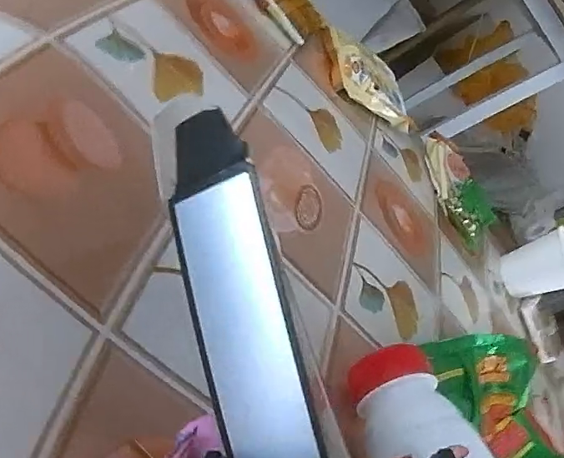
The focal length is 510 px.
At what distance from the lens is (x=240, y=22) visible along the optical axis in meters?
0.346

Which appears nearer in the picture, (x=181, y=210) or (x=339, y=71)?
(x=181, y=210)

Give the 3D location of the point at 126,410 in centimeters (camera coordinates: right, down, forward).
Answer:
(-5.0, 5.5, 14.8)

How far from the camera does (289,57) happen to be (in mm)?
379

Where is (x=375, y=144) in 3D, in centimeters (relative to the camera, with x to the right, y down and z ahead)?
(7.5, -7.2, 41.9)

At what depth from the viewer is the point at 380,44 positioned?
1.391 metres

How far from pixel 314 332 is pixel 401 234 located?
0.157 m

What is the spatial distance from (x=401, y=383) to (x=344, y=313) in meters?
0.058

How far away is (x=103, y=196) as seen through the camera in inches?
7.28

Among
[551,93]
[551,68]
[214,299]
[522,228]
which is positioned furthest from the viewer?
[551,93]

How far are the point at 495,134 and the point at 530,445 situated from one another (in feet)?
4.865

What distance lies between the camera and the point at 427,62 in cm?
157.7

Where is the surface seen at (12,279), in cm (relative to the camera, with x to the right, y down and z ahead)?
(-8.2, 1.2, 14.1)

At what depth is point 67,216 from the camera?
0.168 meters

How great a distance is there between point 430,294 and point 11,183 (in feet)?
0.976

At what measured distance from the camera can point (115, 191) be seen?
19.0cm

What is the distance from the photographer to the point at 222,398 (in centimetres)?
10.3

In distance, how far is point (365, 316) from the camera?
0.924 feet

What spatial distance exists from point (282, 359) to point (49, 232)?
10.1cm

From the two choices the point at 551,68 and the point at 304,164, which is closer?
the point at 304,164

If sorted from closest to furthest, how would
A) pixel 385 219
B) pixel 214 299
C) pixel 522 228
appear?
pixel 214 299, pixel 385 219, pixel 522 228

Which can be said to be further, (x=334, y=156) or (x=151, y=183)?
(x=334, y=156)
